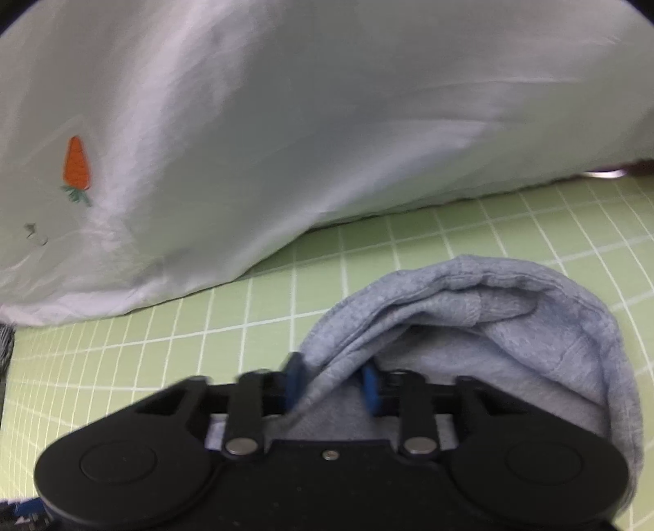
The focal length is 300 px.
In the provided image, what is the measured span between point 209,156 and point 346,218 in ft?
0.408

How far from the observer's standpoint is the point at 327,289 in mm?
224

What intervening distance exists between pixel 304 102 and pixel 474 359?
0.529 ft

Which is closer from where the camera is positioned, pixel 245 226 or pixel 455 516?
pixel 455 516

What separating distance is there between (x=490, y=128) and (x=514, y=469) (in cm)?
20.6

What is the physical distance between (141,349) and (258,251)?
6.15 inches

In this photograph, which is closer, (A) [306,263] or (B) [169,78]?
(B) [169,78]

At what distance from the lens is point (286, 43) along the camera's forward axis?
116 millimetres

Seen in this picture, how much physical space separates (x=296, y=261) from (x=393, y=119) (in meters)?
0.137

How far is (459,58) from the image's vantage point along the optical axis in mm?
124

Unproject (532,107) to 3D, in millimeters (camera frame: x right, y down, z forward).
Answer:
(139, -122, 150)

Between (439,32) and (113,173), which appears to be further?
(113,173)

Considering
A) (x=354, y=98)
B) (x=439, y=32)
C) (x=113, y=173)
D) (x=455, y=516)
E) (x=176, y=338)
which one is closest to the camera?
(x=455, y=516)

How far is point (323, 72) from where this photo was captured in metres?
0.133

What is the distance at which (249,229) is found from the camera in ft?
0.746

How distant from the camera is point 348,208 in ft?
0.719

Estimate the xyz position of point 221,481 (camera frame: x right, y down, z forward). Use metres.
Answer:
(-0.020, 0.036, 0.044)

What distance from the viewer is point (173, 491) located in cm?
3.8

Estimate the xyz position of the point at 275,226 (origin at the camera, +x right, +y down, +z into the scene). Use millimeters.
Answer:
(-44, -42, 225)

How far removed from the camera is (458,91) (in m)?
0.145

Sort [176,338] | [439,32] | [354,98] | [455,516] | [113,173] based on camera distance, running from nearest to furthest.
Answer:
1. [455,516]
2. [439,32]
3. [354,98]
4. [113,173]
5. [176,338]

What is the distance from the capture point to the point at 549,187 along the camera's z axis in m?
0.217

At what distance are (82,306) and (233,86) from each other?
1.215ft
